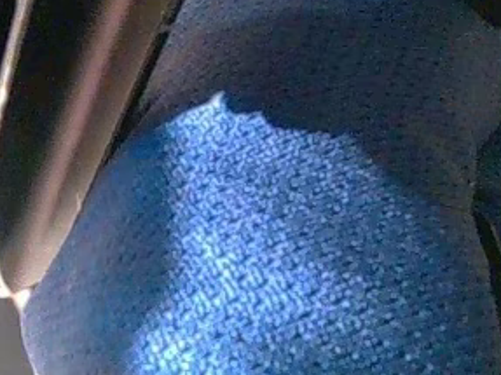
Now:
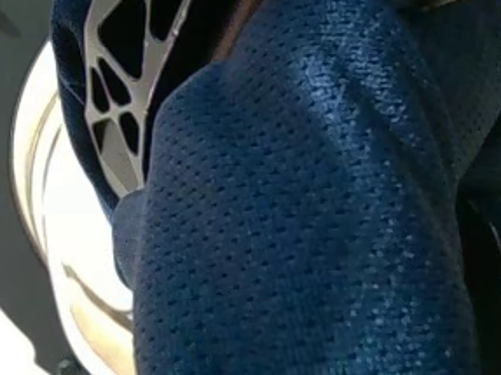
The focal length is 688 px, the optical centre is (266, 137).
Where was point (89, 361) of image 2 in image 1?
out of view
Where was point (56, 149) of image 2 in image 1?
hidden
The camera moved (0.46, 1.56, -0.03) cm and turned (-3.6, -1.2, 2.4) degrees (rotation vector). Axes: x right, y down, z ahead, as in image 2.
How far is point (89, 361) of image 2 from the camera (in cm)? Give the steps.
Same point in image 1: out of view, so can't triangulate
Depth by eye ≈ 34.6 cm
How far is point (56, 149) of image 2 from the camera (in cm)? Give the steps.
Same point in image 1: hidden, so can't triangulate
Depth by eye ≈ 32.2 cm
